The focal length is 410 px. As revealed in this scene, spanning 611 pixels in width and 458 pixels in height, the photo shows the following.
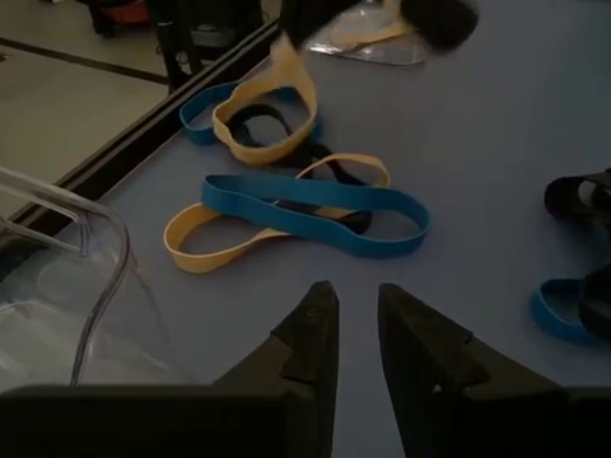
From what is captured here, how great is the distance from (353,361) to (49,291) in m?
0.191

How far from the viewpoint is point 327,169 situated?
11.66 inches

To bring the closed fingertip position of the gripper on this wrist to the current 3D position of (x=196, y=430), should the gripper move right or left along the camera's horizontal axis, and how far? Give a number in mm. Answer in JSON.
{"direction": "left", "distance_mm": 25}

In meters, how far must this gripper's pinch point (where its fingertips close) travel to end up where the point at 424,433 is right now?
0.041

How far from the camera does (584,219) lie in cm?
25.2

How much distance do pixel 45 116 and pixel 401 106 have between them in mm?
2231

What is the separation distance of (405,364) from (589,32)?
48.9 cm

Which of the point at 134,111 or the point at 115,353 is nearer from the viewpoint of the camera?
the point at 115,353

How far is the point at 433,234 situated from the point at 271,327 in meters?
0.116

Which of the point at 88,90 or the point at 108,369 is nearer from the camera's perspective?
the point at 108,369

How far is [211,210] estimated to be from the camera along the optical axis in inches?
11.14

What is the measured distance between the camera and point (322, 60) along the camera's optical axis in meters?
0.424

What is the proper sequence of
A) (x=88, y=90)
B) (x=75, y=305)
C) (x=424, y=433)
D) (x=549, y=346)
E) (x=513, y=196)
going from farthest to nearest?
(x=88, y=90)
(x=513, y=196)
(x=75, y=305)
(x=549, y=346)
(x=424, y=433)

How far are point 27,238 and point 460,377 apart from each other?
0.304 meters

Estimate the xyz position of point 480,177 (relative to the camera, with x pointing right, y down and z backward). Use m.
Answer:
(0.125, -0.037, -0.288)

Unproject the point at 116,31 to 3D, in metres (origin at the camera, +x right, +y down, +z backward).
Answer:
(-1.209, -1.269, -2.688)

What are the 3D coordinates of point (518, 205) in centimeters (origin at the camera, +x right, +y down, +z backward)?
(14.2, -1.6, -26.7)

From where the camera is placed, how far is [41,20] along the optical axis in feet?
9.549

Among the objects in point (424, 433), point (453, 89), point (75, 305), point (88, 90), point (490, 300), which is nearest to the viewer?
point (424, 433)

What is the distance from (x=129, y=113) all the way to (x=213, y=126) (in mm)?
1898

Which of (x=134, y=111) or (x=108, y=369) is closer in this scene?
(x=108, y=369)

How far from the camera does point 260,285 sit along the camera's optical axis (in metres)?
0.246

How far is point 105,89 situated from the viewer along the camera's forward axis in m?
2.194

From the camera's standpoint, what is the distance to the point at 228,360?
0.217m

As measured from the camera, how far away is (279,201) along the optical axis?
0.278 metres

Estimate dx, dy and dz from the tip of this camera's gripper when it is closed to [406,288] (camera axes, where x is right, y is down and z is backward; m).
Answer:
(0.043, 0.014, -0.126)

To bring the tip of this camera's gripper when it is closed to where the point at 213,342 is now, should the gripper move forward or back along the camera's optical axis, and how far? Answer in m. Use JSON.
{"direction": "forward", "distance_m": 0.116}
